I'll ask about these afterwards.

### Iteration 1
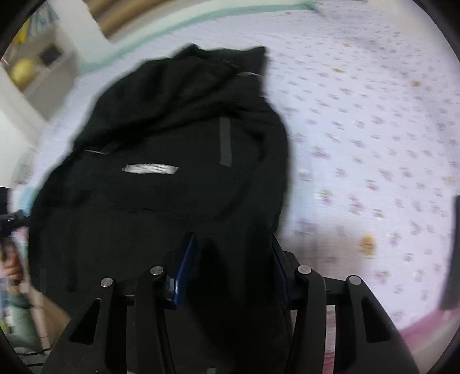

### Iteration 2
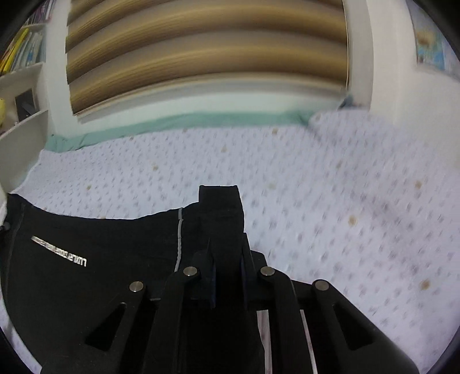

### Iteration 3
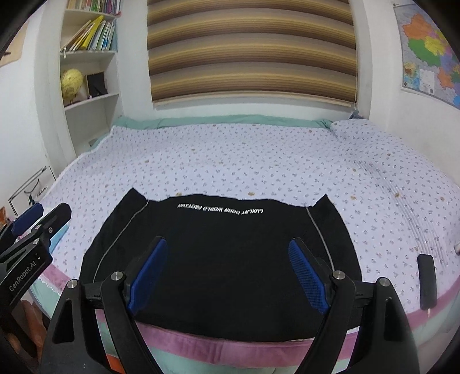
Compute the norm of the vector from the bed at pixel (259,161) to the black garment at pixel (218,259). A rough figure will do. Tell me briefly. About 20 in apart.
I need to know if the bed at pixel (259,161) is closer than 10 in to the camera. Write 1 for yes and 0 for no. 0
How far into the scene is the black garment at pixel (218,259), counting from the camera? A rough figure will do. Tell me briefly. The black garment at pixel (218,259) sits about 10 in away.
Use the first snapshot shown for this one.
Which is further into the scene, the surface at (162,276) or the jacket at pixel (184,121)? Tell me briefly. The jacket at pixel (184,121) is the farther one.
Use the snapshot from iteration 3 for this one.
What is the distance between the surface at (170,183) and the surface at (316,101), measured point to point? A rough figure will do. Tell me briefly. The distance is about 39 in.
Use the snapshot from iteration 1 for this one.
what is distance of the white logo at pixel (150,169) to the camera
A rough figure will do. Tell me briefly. Depth: 8 in.
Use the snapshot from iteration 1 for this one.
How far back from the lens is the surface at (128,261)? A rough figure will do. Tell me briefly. Depth: 6 in.
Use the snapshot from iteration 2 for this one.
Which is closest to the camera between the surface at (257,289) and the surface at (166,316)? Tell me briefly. That's the surface at (166,316).
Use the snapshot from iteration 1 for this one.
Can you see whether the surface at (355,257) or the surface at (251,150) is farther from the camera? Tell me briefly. I think the surface at (251,150).
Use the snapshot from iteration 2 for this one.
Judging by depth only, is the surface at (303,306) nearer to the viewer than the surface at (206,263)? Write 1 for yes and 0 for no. 1
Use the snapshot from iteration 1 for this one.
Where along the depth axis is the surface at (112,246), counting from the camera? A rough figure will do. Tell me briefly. Approximately 7 in.
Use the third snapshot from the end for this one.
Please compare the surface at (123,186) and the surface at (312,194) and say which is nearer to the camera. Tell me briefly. The surface at (312,194) is the nearer one.
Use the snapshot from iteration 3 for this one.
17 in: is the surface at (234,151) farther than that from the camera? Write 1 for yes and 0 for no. 1
